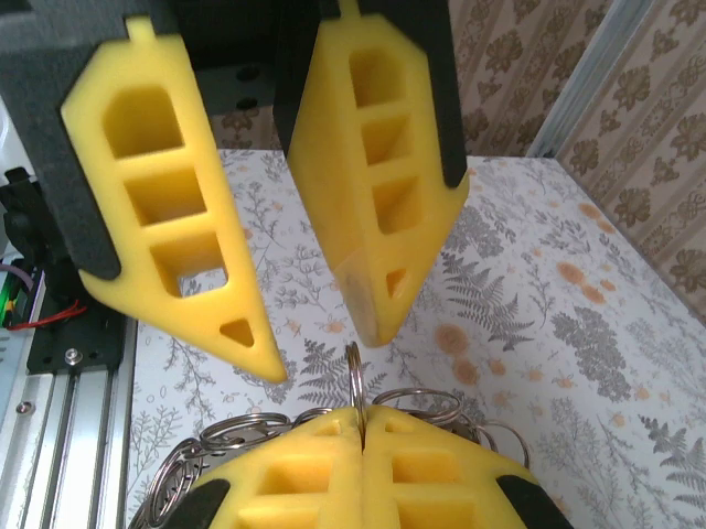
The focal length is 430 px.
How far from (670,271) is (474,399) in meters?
0.454

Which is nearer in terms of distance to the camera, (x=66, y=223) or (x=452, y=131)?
(x=66, y=223)

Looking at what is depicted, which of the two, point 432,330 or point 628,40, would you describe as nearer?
point 432,330

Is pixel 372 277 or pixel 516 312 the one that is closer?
pixel 372 277

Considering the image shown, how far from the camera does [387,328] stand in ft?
0.295

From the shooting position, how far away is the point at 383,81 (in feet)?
0.277

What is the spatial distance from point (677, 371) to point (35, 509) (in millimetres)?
656

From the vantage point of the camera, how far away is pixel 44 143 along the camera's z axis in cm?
6.3

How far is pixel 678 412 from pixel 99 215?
0.599m

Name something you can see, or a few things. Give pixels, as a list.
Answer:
- keyring [355, 380]

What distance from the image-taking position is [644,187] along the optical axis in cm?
69.9

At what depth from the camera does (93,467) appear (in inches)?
12.92

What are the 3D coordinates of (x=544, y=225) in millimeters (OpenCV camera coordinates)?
(292, -60, 665)

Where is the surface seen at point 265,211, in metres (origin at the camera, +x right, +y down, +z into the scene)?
(-0.118, -0.069, 0.560)

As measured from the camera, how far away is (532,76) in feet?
2.477

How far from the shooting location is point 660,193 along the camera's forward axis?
2.211ft

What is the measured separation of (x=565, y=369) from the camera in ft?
1.589

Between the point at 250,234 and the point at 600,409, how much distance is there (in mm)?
441
